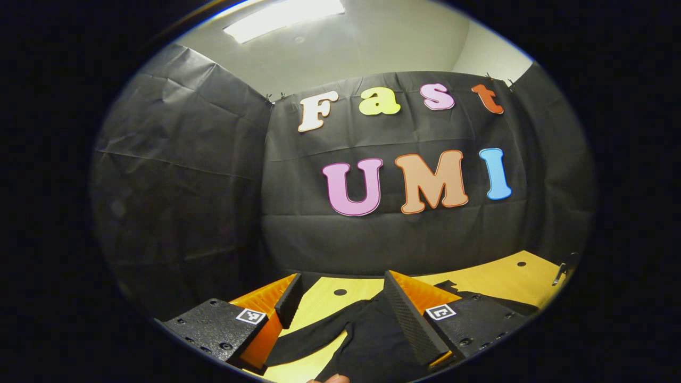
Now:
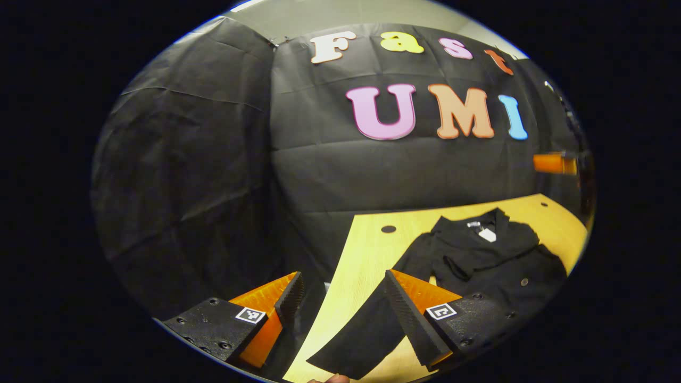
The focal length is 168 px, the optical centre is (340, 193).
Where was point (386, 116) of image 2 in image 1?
[354, 193]
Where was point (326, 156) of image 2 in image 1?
[302, 226]
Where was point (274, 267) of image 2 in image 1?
hidden
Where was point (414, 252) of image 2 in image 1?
[343, 314]
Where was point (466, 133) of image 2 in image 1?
[433, 205]
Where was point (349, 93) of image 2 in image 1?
[325, 169]
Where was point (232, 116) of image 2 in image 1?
[226, 187]
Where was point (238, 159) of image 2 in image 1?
[230, 223]
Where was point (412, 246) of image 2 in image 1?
[345, 309]
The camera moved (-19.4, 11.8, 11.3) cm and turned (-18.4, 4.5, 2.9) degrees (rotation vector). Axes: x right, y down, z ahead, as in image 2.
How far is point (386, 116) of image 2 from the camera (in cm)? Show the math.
Same point in image 1: (354, 193)
Lens distortion: too large to triangulate
Estimated depth ≈ 63.3 cm
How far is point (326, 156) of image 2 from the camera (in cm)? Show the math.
Same point in image 1: (302, 226)
Lens distortion: small
Without the rotation = (302, 226) rotated by (18.4, -4.5, -2.9) degrees = (289, 174)
Parallax in x = 289 - 326 = -37 px
Pixels from centre = 289 - 340 = -51 px
Depth = (focal length * move right - pixels from centre * move ahead) / parallax = (168 * (-19.4) - (-51) * 11.3) / (-37) = (-3259.2 - (-576.3)) / (-37) = -2682.9 / (-37) = 72.5 cm
